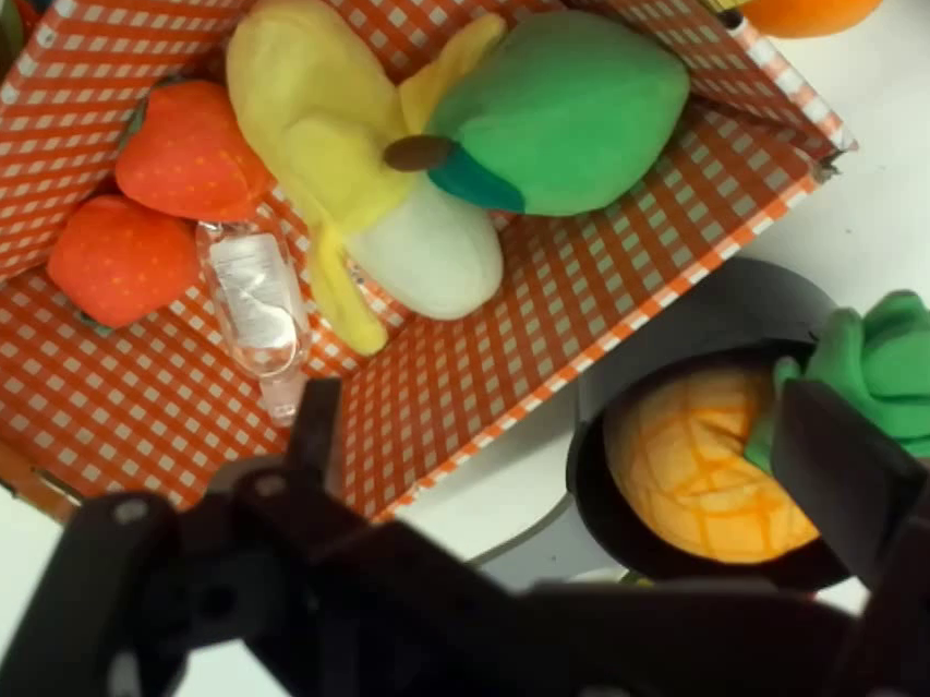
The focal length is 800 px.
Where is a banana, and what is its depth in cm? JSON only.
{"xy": [340, 161], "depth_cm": 24.9}
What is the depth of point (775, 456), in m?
0.159
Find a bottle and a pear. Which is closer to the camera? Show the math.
Bottle: at (260, 298), depth ≈ 33.6 cm
Pear: at (569, 113), depth ≈ 23.2 cm
Compare the depths: 23.2 < 33.6
Closer: pear
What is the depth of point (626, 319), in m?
0.234
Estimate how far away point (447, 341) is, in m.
0.307
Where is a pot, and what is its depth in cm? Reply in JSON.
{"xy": [721, 310], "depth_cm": 27.6}
